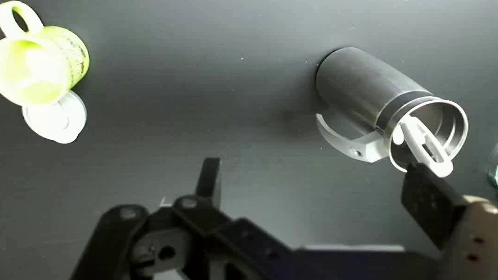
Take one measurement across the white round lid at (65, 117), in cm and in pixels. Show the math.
Physical span ≈ 8.4 cm
Endpoints: (32, 129), (86, 111)
Span in the image = √((86 - 32)² + (129 - 111)²) = 57 px
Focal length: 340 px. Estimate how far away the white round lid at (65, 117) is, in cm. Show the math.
Distance from the camera = focal length × physical span / span in the image = 340 × 8.4 / 57 = 50.1 cm
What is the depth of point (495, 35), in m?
0.559
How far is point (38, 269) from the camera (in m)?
0.645
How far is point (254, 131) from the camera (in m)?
0.576
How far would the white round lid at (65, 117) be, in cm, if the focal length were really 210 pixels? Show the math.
Distance from the camera = focal length × physical span / span in the image = 210 × 8.4 / 57 = 30.9 cm
